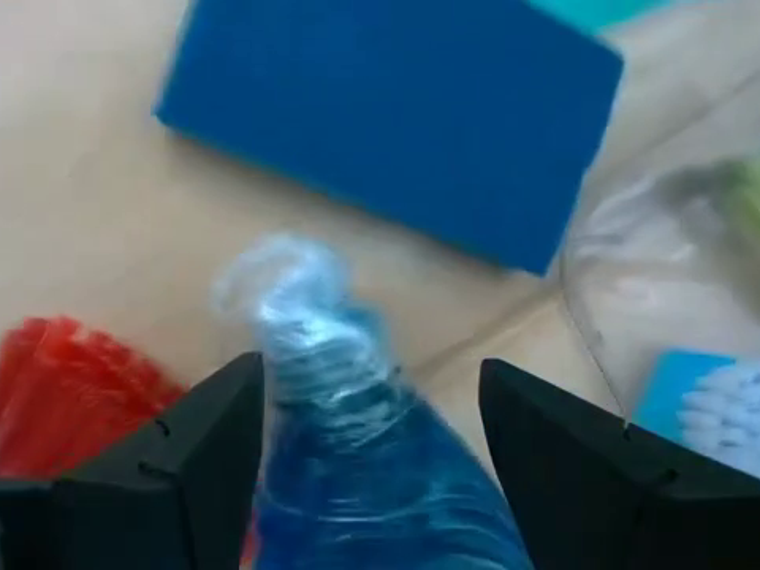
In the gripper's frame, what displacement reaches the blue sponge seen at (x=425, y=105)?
1.3 cm to the right, 5.5 cm up, 3.8 cm forward
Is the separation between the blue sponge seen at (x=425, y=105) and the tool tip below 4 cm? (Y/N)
N
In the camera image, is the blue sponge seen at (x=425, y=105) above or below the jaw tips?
above
